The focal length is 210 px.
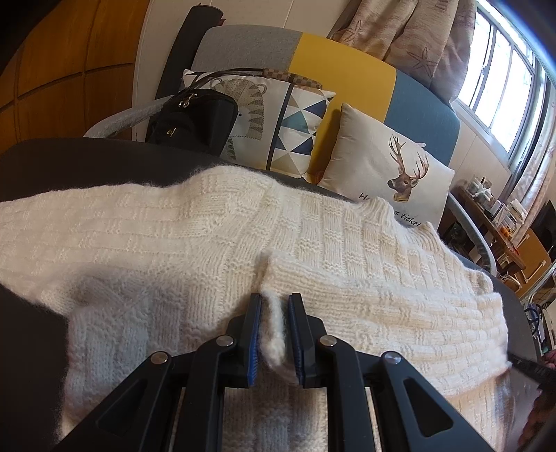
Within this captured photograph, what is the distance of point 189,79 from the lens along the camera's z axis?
529mm

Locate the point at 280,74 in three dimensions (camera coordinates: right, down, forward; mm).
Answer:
(23, -535, 526)

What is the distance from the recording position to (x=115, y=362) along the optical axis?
77 mm

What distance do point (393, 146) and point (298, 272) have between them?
0.640m

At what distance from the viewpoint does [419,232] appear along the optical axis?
9.14 inches

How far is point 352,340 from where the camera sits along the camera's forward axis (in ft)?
0.388

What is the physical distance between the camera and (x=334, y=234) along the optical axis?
0.185 metres

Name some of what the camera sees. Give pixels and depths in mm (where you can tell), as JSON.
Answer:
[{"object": "dark table", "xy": [69, 162]}, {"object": "sofa", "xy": [348, 58]}, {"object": "cream knitted sweater", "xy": [348, 250], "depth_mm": 177}, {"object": "deer cushion", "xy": [389, 167], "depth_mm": 566}, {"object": "patterned cushion", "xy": [295, 128], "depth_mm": 557}, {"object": "black bag", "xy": [194, 118], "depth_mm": 481}]

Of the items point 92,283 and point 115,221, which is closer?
point 92,283

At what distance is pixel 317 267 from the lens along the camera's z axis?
0.153 m

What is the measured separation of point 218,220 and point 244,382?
0.403 ft

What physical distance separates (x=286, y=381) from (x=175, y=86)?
98.5 cm

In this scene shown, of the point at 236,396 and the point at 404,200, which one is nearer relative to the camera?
the point at 236,396

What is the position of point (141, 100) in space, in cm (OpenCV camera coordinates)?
(-78.9, -84.6, 88.0)

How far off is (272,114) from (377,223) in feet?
1.619

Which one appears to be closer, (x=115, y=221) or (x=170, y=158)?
(x=115, y=221)

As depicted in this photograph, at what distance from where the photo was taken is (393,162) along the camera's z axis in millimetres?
561

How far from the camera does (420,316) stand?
0.138 m
